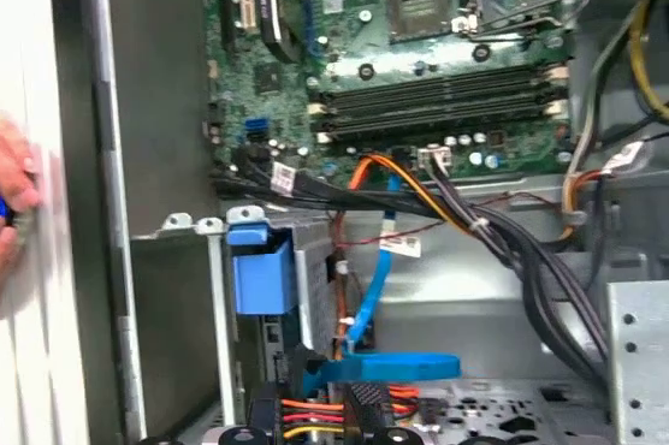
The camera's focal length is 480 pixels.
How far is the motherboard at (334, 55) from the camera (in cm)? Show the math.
True size ~ 24.8 cm
Edges: (207, 55), (569, 55)
Apparent size = 569 - 207 = 362 px
Depth = focal length * true size / apparent size = 480 * 24.8 / 362 = 32.9 cm
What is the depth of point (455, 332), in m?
0.337
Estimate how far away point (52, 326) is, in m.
0.443
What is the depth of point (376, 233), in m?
0.298
